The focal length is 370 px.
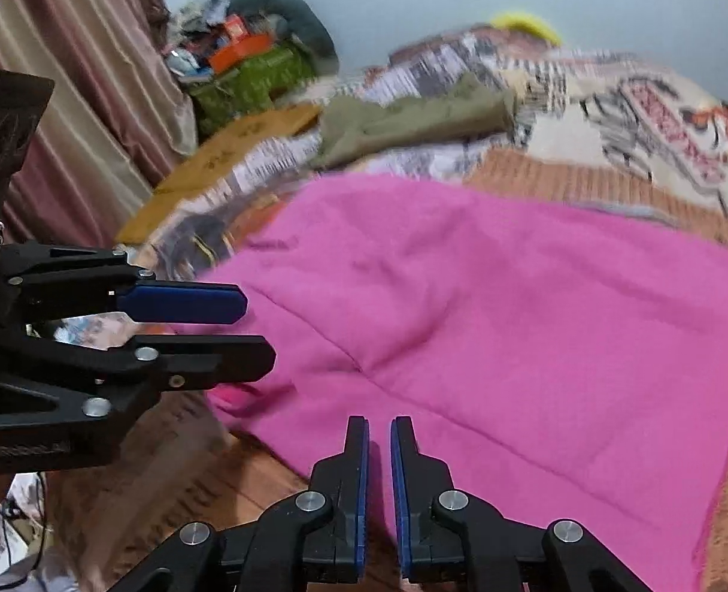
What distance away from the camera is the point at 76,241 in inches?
48.00

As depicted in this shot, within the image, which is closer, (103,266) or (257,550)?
(257,550)

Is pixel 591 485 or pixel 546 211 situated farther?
pixel 546 211

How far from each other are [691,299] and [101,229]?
180.0cm

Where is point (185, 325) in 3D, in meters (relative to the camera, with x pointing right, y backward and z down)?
(-0.087, -0.165, 0.013)

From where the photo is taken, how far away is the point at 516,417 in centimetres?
13.7

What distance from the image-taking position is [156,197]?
777 mm

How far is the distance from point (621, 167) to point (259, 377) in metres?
0.383

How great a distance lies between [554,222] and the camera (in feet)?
0.696

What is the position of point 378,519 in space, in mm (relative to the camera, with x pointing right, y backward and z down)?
(5, -108, 74)

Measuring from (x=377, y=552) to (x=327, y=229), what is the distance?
7.41 inches

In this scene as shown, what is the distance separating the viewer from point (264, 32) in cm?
132.2

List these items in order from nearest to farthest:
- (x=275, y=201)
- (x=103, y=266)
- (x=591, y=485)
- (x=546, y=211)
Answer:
(x=591, y=485) → (x=103, y=266) → (x=546, y=211) → (x=275, y=201)

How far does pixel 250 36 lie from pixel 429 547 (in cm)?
177.1

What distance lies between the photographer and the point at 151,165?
146.7 centimetres

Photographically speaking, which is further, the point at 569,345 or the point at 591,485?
the point at 569,345

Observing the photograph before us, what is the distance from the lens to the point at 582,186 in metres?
0.302

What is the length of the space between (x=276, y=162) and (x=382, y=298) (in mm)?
407

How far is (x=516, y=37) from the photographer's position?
60.6 cm

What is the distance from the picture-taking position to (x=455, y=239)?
20.6 cm

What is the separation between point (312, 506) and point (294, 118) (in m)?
0.897

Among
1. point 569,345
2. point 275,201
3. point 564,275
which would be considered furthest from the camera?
point 275,201

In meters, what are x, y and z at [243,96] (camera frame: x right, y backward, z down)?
(-0.525, -1.402, -0.892)
